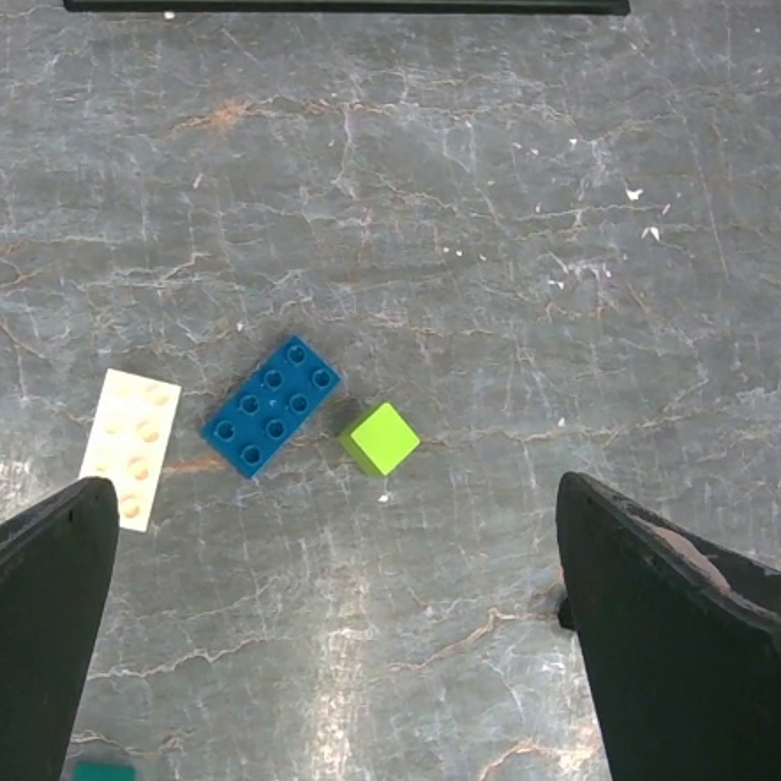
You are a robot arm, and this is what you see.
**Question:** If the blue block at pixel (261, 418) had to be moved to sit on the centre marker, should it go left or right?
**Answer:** right

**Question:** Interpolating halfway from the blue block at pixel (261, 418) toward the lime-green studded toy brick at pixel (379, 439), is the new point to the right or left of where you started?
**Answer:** right

